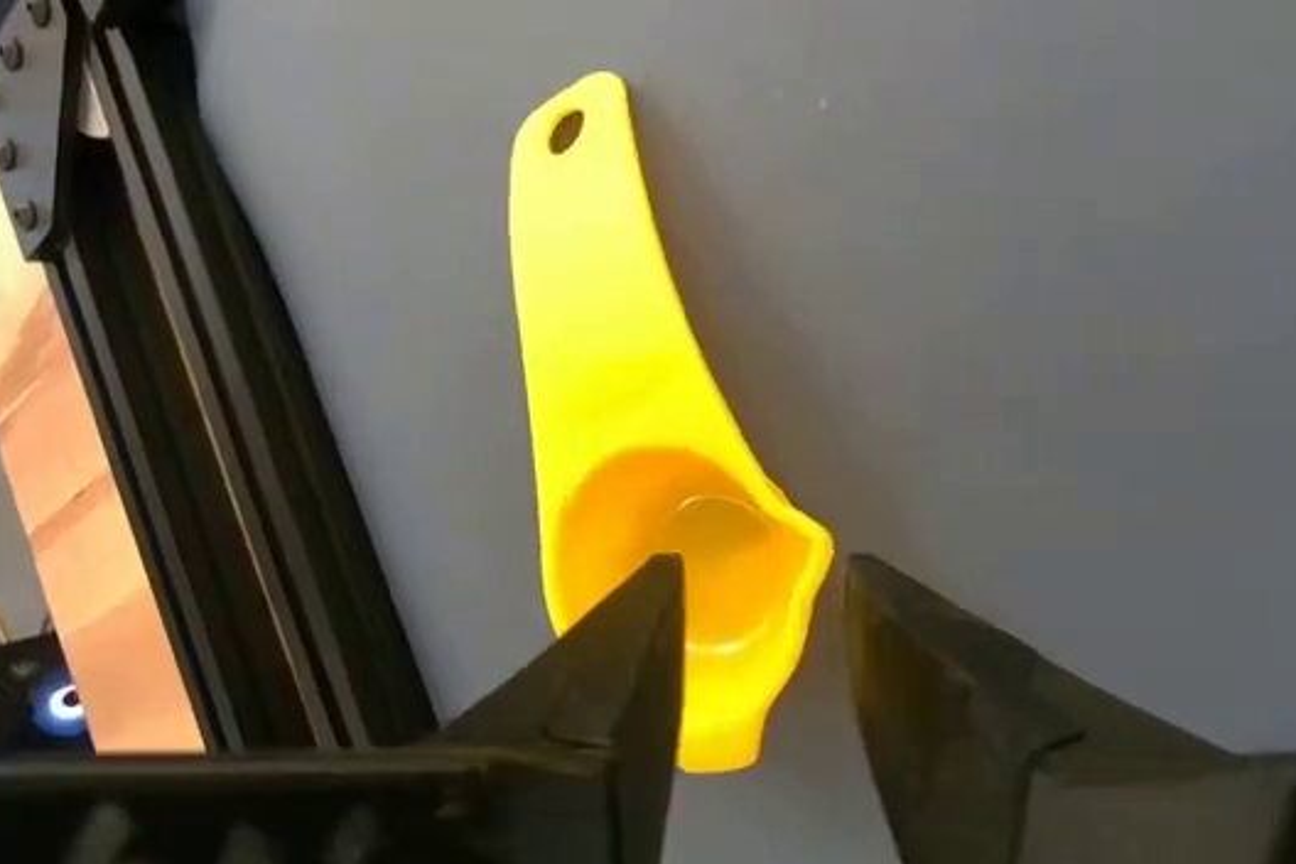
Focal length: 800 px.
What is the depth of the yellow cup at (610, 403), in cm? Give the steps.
Actual size ≈ 12.1 cm
Endpoints: (509, 182), (763, 738)
Size in pixels = √((763 - 509)² + (738 - 182)²) = 611 px
Depth = focal length × actual size / size in pixels = 800 × 12.1 / 611 = 15.8 cm
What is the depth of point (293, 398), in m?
0.22
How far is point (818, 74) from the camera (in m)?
0.15
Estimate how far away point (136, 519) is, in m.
0.25
